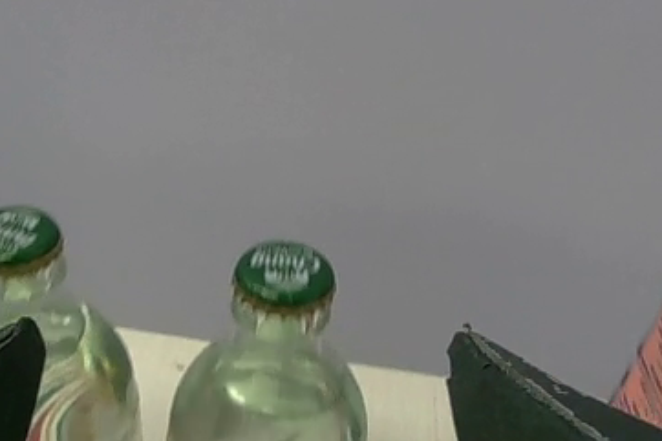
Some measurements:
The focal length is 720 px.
How much distance separates the camera from the green cap located at (280,273)? Answer: About 19 cm
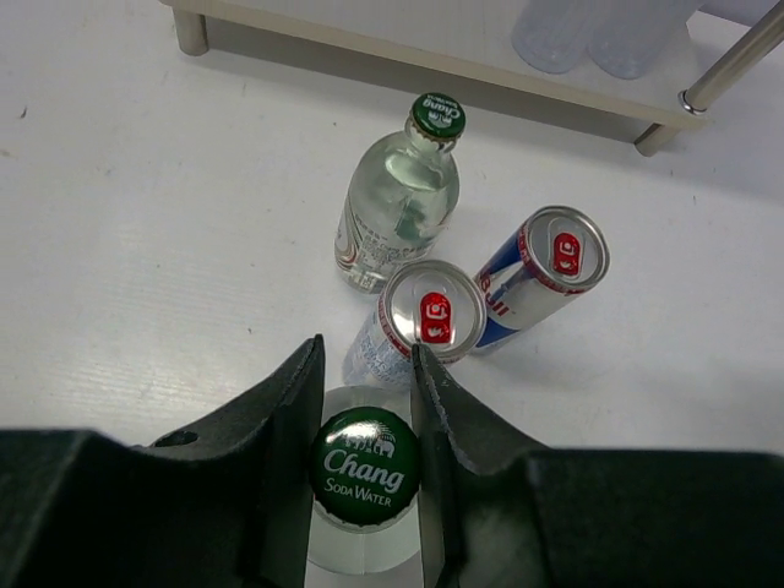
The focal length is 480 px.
How much distance separates the camera from the can located at (554,257)? Answer: About 26 cm
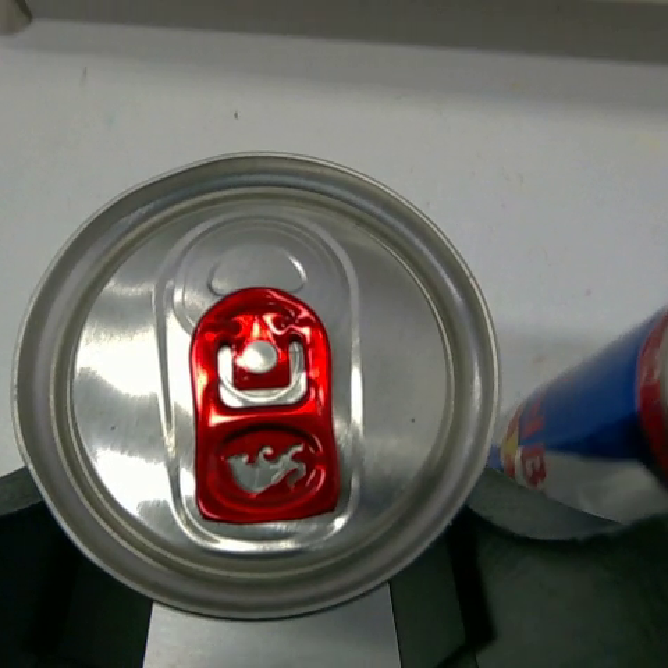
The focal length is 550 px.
How much distance separates the camera from the can located at (255,375)? Answer: About 7 cm
